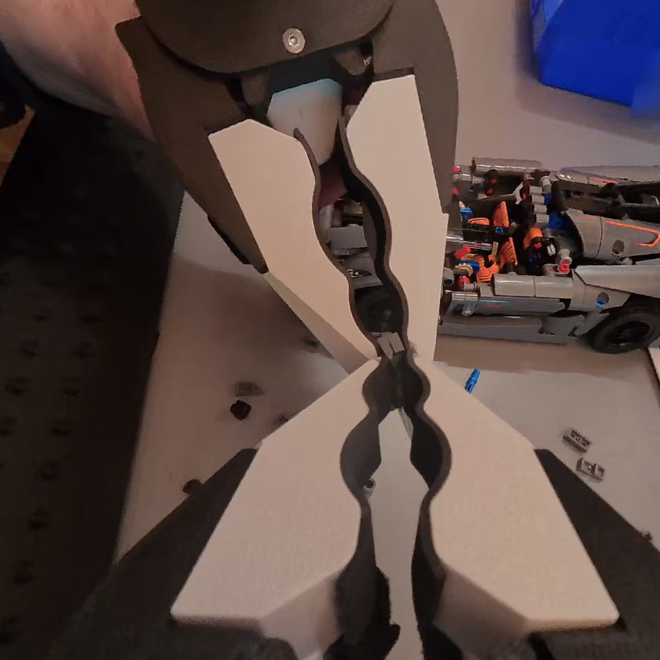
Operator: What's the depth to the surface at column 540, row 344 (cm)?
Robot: around 30.1 cm
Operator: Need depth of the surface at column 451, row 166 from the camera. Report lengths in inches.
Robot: around 6.0 in
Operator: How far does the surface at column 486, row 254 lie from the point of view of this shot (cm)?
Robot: around 29.8 cm
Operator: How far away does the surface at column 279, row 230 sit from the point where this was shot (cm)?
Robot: around 15.2 cm
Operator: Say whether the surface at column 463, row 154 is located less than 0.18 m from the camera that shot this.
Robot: no
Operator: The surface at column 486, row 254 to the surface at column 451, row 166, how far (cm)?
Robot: around 15.8 cm
